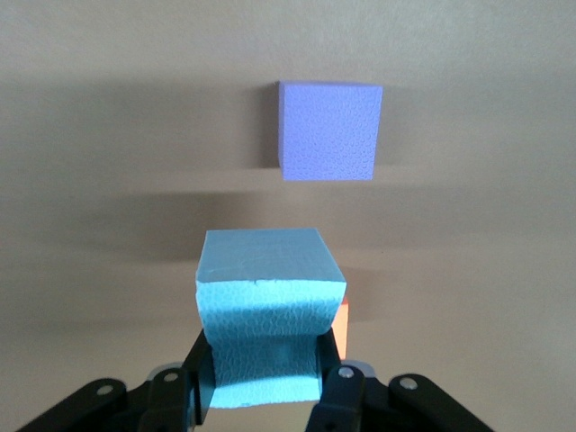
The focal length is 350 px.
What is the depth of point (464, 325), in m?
0.37
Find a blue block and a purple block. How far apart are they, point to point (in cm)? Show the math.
Blue block: at (271, 285), depth ≈ 13.2 cm
Purple block: at (328, 121), depth ≈ 21.3 cm
Offset in the image plane ≈ 9.0 cm
Depth offset = 21.3 − 13.2 = 8.1 cm
Straight-line distance = √(offset in the image plane² + depth offset²) = √(9.0² + 8.1²) = 12.1 cm
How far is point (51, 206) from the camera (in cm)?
28.4
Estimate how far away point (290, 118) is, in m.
0.21
